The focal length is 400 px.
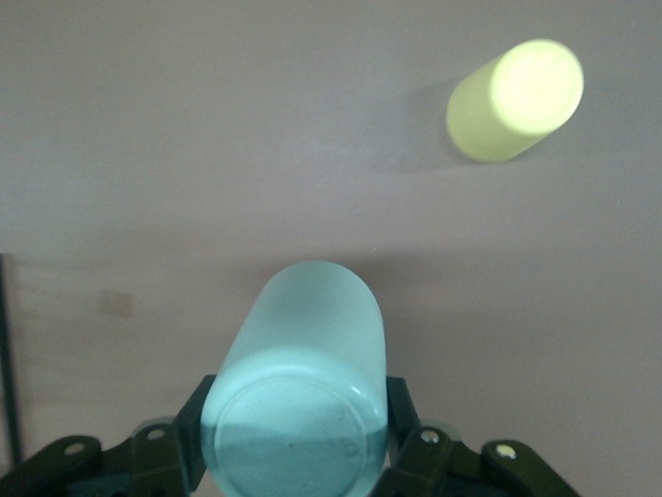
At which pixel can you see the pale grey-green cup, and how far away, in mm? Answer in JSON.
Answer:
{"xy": [301, 353], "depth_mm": 115}

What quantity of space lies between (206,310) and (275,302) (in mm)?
224

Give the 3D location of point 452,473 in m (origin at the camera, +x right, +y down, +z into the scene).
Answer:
(0.031, 0.058, 0.103)

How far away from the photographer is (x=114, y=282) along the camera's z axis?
361 mm

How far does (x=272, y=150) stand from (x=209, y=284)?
13.0cm

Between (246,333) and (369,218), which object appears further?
(369,218)

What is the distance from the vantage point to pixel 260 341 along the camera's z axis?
0.413 feet

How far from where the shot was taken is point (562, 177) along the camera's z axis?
1.078 ft

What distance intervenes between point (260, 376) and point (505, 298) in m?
0.284

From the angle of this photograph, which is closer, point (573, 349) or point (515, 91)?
point (515, 91)

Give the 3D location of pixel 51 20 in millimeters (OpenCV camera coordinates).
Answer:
(-239, -195, 336)

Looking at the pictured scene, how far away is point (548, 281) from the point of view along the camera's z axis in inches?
13.33

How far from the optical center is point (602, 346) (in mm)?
342

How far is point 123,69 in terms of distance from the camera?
1.109 feet

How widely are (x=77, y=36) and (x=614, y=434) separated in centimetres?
58.0

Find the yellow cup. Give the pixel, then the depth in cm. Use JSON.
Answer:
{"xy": [514, 100], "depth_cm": 24.9}

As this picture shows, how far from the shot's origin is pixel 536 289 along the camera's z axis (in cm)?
34.0

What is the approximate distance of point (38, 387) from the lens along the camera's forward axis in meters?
0.377
